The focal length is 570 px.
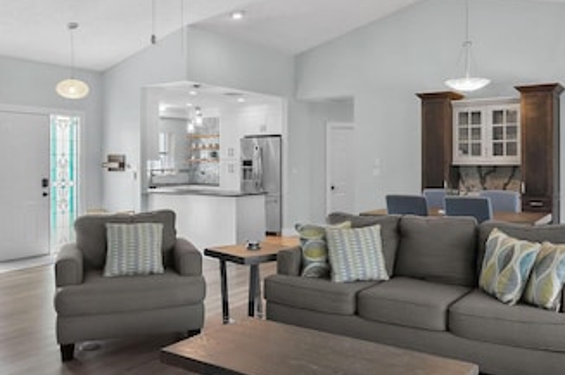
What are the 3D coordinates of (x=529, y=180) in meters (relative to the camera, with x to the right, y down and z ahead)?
(2.93, -0.08, 6.59)

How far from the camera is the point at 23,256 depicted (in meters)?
7.38

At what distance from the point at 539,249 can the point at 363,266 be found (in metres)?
1.12

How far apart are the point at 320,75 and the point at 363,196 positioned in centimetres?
199

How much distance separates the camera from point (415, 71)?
788 cm

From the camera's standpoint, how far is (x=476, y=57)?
24.1 ft

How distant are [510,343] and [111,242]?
2659mm

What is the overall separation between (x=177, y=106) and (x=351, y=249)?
7547mm

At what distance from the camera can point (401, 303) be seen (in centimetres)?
340

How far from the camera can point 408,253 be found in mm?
3952

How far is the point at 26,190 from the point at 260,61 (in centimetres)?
357

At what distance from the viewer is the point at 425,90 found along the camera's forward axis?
7.81 m

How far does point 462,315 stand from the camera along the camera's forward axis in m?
3.20

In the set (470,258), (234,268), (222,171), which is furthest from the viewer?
(222,171)

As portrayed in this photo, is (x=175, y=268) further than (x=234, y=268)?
No

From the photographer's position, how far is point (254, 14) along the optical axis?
22.7 ft

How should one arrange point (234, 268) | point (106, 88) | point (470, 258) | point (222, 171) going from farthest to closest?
1. point (222, 171)
2. point (106, 88)
3. point (234, 268)
4. point (470, 258)

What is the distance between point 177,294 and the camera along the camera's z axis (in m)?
3.85

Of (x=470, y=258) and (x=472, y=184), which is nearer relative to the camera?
(x=470, y=258)

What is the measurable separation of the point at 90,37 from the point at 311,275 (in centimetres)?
439

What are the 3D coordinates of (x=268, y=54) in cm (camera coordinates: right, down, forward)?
(-20, -198, 835)

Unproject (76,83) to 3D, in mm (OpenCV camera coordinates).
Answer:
(-2211, -1124, 6169)
